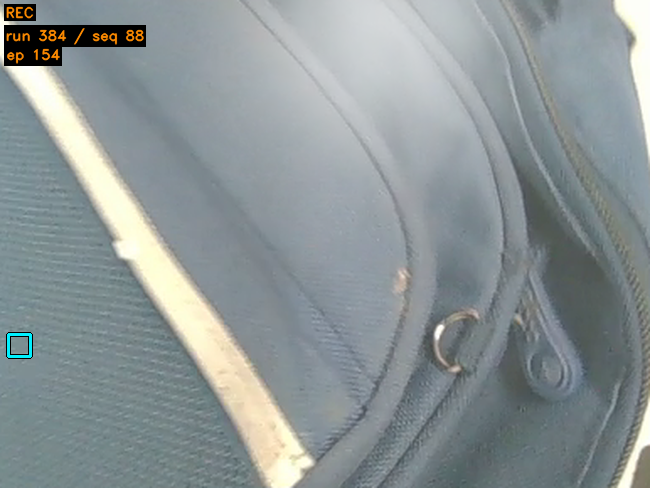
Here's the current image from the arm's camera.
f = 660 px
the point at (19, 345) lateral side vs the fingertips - Left
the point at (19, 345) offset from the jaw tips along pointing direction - 4.5 cm
